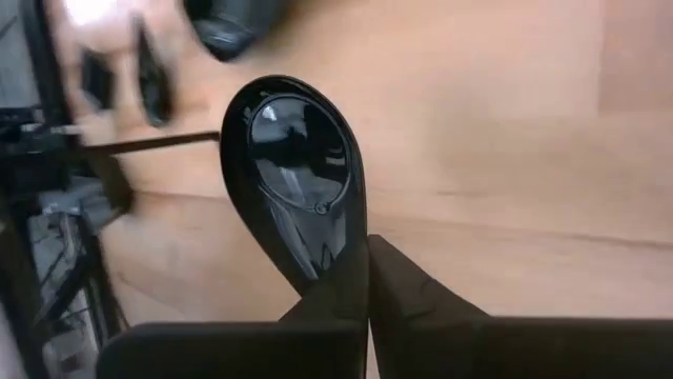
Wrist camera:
Operator: Please report the distance between the lens and the point at x=652, y=254. In centimetres, please. Digits only.
Robot: 12.0
Operator: Please report the distance between the lens and the point at x=430, y=262. In centimetres, please. Digits only.
Robot: 17.5
Operator: Please report the distance between the lens and the glossy black teardrop mini plate located at x=294, y=158. In centimetres, please. Digits only.
Robot: 12.6
Operator: Please report the distance between the lens and the point at x=331, y=220. In centimetres, please. Digits only.
Robot: 12.3
Operator: Please report the distance between the lens and the point at x=557, y=51. In centimetres, please. Digits only.
Robot: 12.6
Operator: Please report the distance between the lens and the point at x=461, y=282. In centimetres, please. Digits only.
Robot: 16.7
Operator: How far into the scene is the point at x=222, y=250, counting from the camera in centimetres? Digits only.
Robot: 29.9
Operator: Is the point at x=420, y=279 less than 6 centimetres away from where the picture was taken? True or false?
Robot: false
